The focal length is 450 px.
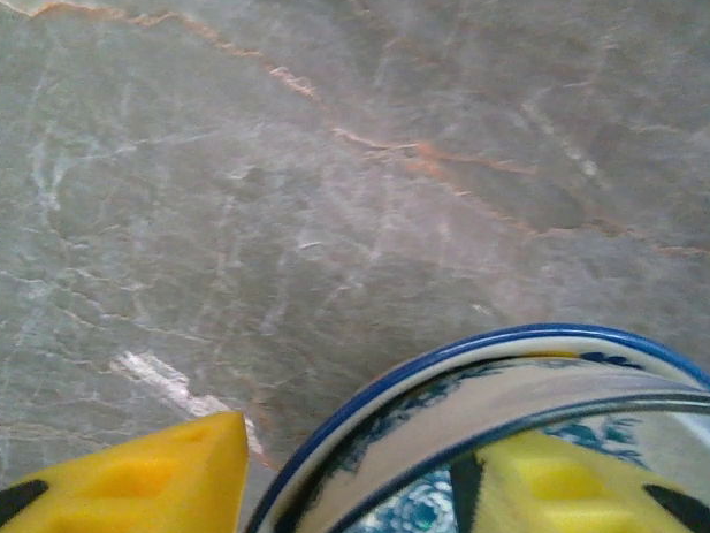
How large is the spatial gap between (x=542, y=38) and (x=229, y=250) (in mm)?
110

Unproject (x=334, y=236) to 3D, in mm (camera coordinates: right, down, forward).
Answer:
(-6, -9, 131)

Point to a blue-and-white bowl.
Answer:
(443,385)

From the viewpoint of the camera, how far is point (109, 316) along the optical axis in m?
0.12

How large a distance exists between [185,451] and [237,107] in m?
0.09

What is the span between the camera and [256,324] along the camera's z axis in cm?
13.0

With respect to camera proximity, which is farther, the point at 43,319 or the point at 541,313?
the point at 541,313

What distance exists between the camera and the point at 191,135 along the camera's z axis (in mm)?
120

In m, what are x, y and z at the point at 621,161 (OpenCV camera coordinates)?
(0.085, -0.033, 0.144)

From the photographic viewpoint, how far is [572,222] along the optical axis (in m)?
0.14

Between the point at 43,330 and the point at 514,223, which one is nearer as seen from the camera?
the point at 43,330

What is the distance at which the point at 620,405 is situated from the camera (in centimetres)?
9.2

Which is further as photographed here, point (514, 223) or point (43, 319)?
point (514, 223)

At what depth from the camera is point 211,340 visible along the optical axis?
128 mm

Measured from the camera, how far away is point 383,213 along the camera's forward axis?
13.3cm

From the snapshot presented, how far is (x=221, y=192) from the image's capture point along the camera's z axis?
123mm

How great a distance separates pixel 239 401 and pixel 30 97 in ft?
0.32

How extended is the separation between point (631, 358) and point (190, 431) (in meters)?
0.11
